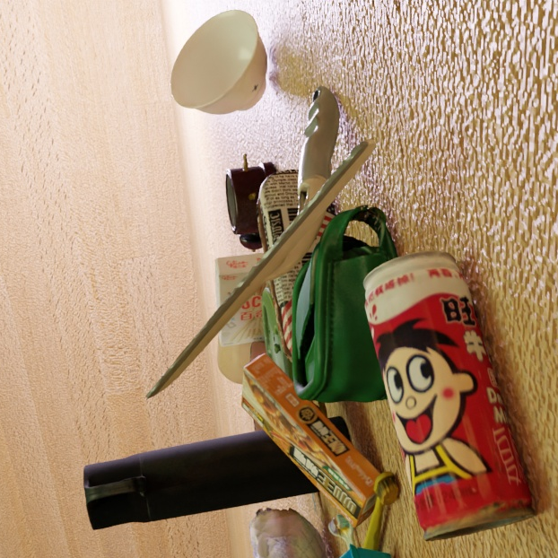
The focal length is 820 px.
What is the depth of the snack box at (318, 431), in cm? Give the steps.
Edges: (243, 368), (373, 506)
Physical size parallel to the image plane ≈ 16.1 cm
Size in the image = √((373 − 243)² + (506 − 368)²) = 190 px
Depth = focal length × physical size ÷ size in the image = 820 × 16.1 ÷ 190 = 69.5 cm
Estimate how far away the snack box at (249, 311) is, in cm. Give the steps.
Edges: (238, 255), (241, 345)
Physical size parallel to the image plane ≈ 10.6 cm
Size in the image = √((241 − 238)² + (345 − 255)²) = 90 px
Depth = focal length × physical size ÷ size in the image = 820 × 10.6 ÷ 90 = 96.6 cm
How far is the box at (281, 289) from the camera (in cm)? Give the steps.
Edges: (287, 169), (286, 369)
Physical size parallel to the image plane ≈ 16.1 cm
Size in the image = √((287 − 286)² + (369 − 169)²) = 200 px
Depth = focal length × physical size ÷ size in the image = 820 × 16.1 ÷ 200 = 66.0 cm
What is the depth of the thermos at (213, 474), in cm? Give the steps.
Edges: (85, 497), (292, 460)
Physical size parallel to the image plane ≈ 19.3 cm
Size in the image = √((292 − 85)² + (497 − 460)²) = 210 px
Depth = focal length × physical size ÷ size in the image = 820 × 19.3 ÷ 210 = 75.4 cm
